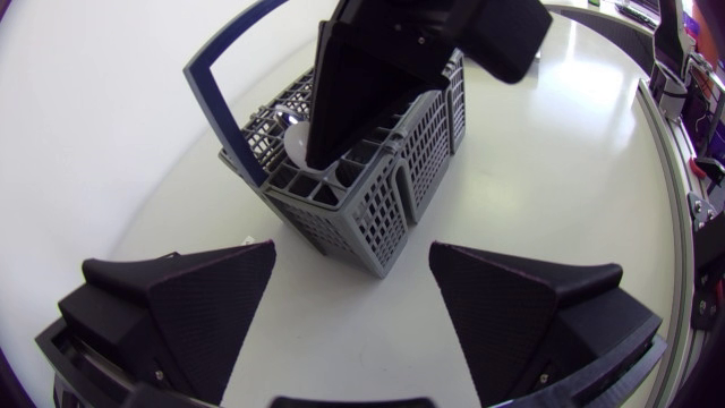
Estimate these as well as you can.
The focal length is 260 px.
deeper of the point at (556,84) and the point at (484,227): point at (556,84)
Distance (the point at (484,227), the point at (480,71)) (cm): 29.2
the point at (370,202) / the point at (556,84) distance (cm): 39.8
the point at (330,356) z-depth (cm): 18.5
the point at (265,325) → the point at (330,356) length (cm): 7.5
